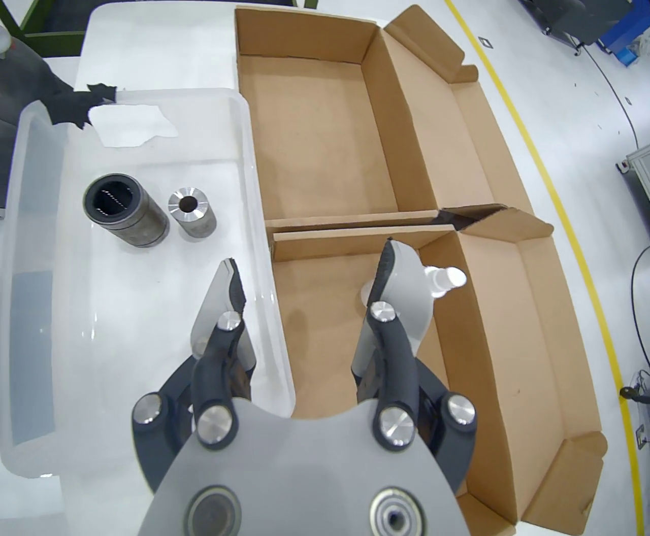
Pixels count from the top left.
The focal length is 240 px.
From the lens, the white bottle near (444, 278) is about 178 millimeters away.
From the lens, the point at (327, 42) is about 362 millimeters away.
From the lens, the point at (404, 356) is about 74 millimeters away.
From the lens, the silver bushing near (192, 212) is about 240 millimeters away.
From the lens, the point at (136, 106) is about 218 millimeters away.
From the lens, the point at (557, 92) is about 1804 millimeters away.
